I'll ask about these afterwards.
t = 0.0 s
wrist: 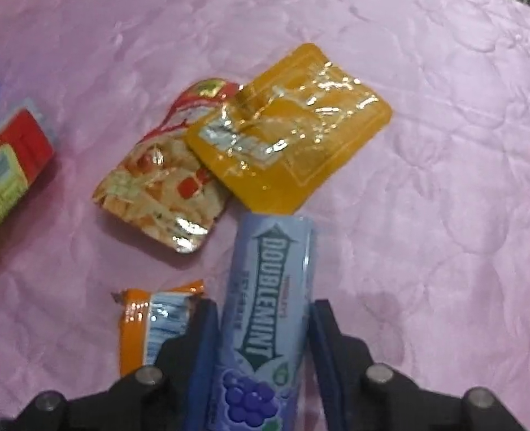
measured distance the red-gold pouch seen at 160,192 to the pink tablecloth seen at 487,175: 164mm
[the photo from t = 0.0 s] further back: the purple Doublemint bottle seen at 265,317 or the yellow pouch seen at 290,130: The yellow pouch
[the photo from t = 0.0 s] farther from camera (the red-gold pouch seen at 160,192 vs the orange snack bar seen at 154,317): The red-gold pouch
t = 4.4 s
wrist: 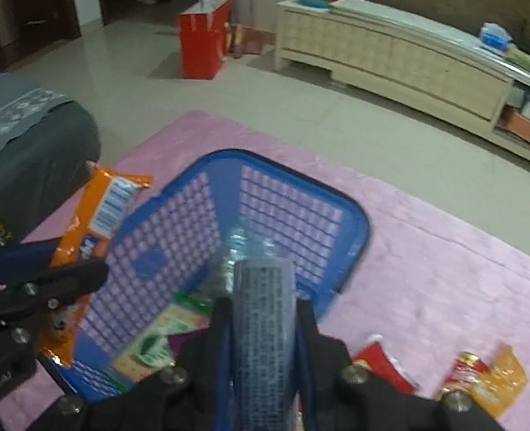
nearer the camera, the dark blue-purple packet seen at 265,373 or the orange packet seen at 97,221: The dark blue-purple packet
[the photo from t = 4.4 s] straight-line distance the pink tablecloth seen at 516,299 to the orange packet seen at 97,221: 486mm
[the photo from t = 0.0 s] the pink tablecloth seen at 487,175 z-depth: 153mm
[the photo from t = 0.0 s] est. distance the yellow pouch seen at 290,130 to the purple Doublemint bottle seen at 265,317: 88mm
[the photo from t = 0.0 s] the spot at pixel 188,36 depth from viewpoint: 214mm
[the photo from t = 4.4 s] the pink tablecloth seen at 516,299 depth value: 369mm
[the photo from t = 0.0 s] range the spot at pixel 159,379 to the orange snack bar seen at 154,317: 41mm
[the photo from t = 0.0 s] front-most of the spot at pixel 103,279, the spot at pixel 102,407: The spot at pixel 102,407
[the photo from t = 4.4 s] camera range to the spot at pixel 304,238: 355mm
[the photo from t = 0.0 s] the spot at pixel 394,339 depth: 127mm
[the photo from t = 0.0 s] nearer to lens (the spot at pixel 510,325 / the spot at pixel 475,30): The spot at pixel 510,325
